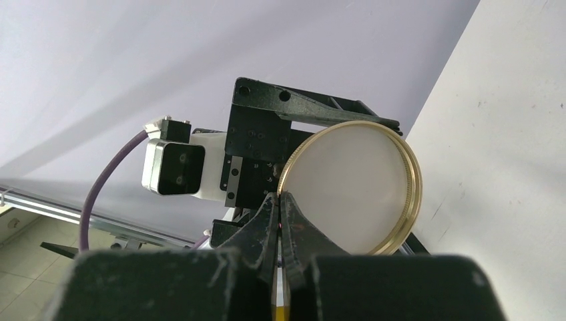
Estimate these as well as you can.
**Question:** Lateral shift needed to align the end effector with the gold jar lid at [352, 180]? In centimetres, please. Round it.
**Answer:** right 4 centimetres

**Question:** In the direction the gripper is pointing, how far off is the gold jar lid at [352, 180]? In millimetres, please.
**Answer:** around 15 millimetres

